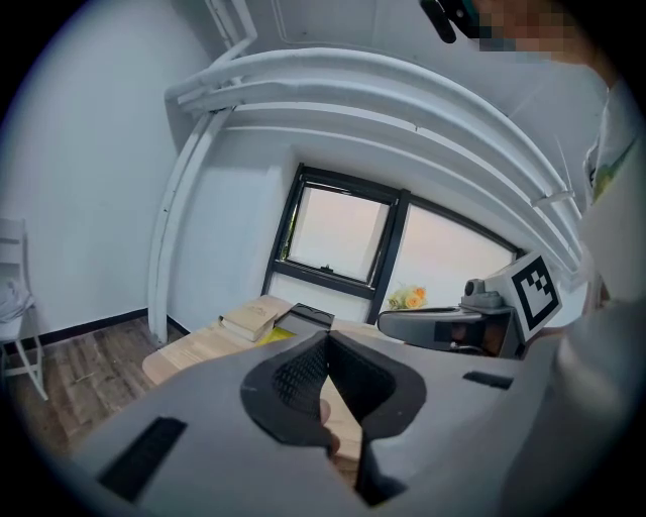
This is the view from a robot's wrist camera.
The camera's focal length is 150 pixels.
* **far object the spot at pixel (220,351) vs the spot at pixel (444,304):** spot at pixel (444,304)
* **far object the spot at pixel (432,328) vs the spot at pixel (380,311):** spot at pixel (380,311)
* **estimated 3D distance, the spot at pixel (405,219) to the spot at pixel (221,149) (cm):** 167.7
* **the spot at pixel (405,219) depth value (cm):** 114.0
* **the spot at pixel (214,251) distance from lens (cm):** 100.9
